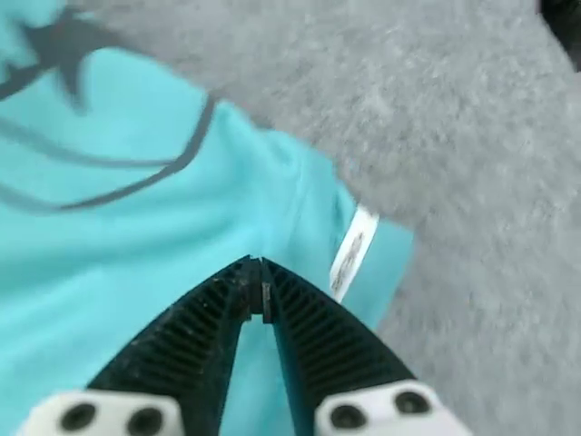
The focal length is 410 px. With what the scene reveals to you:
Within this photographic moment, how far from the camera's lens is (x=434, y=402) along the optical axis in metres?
0.075

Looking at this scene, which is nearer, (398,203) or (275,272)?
(275,272)

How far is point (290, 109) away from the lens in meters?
0.163

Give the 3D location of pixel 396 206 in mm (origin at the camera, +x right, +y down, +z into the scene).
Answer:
(50, -2, 186)

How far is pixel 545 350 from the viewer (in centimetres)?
23.7

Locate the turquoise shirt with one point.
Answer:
(109, 245)

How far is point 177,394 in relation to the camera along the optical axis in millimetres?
80

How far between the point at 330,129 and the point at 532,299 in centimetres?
15.8

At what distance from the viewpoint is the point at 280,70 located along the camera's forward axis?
0.525 feet

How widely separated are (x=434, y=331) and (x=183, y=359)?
15.8 centimetres

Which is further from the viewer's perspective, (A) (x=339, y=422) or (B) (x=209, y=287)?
(B) (x=209, y=287)

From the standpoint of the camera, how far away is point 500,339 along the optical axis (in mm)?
225

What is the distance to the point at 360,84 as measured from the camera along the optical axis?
171mm

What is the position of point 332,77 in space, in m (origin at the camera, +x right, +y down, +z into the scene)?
(0.019, -0.054, 0.167)

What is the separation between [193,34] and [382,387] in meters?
0.133

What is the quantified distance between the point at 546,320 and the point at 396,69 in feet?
0.560

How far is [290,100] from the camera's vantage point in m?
0.162
